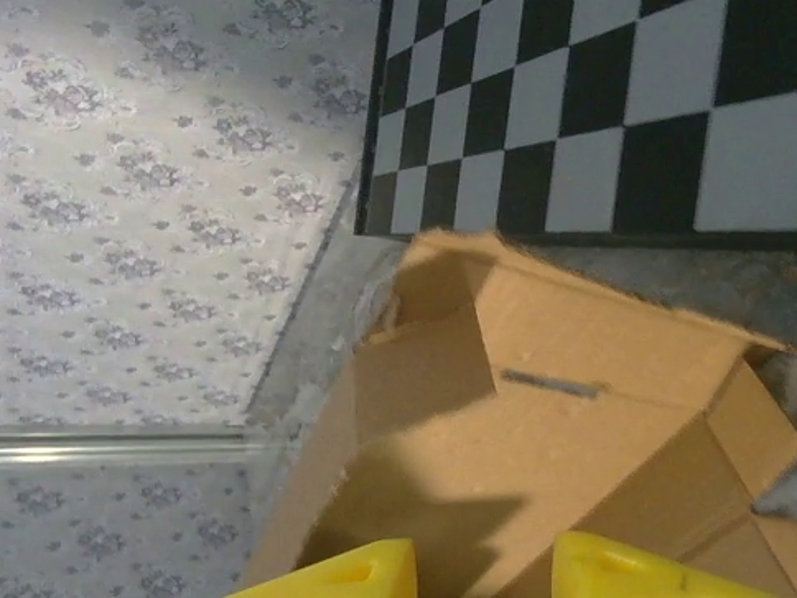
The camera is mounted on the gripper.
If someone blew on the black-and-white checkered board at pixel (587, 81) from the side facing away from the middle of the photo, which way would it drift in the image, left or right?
Left.
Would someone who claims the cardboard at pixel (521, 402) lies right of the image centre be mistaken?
No.
